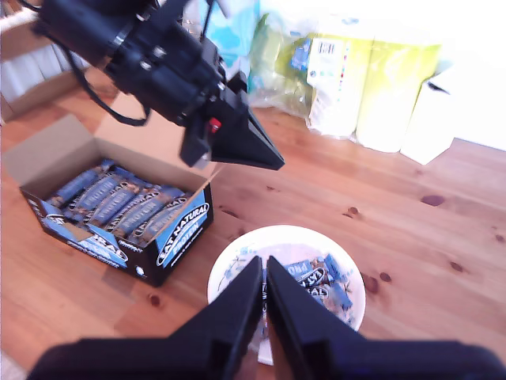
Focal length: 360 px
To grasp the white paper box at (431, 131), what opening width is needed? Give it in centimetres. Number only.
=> 8.0
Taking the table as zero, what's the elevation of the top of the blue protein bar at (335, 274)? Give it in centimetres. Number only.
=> 2.9
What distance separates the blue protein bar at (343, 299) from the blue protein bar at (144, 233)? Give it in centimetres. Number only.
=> 26.8
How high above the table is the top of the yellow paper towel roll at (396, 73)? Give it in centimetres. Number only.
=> 20.2
